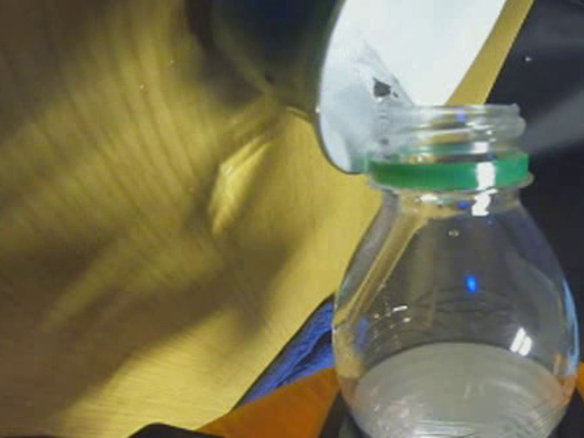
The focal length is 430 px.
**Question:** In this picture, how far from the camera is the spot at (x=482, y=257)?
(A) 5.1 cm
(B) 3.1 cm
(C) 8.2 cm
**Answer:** (C) 8.2 cm

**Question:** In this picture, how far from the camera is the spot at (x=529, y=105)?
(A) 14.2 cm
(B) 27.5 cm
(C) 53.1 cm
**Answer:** (C) 53.1 cm

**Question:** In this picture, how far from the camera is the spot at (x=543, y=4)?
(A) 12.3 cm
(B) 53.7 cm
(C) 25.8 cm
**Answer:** (B) 53.7 cm

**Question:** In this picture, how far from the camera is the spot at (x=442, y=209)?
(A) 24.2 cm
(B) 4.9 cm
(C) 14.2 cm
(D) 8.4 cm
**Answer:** (D) 8.4 cm

